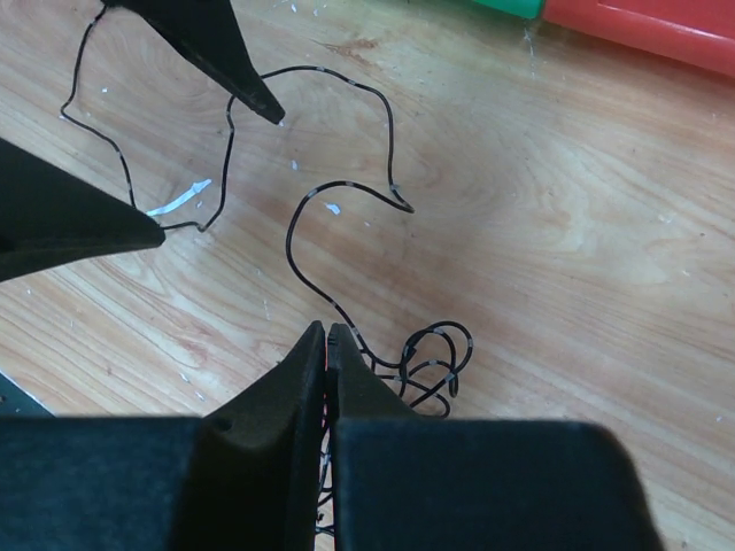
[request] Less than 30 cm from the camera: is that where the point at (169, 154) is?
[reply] yep
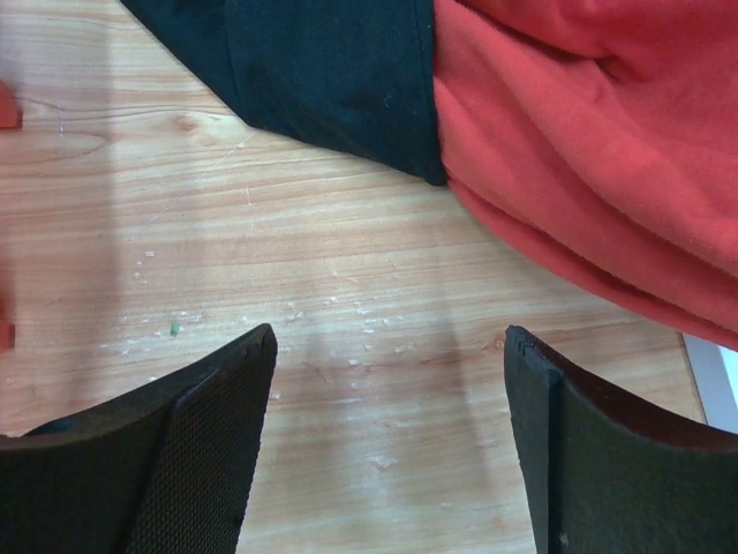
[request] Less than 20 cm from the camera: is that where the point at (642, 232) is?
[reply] yep
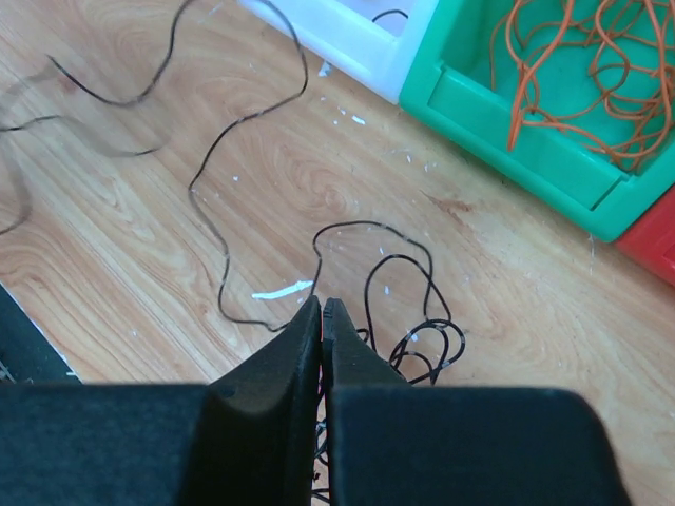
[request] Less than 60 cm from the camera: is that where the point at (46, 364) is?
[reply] yep
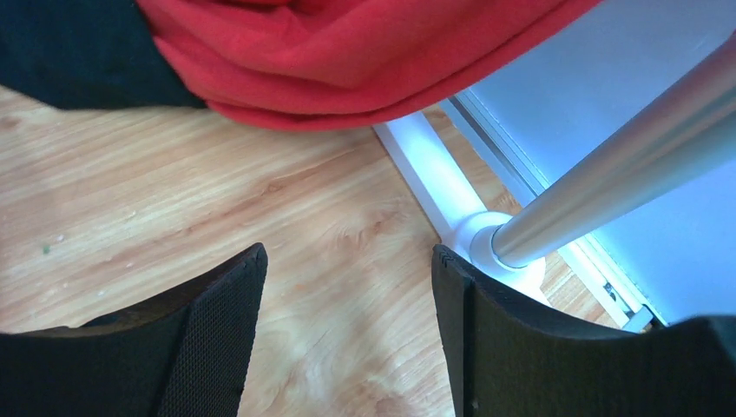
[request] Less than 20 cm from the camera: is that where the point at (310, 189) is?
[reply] nope
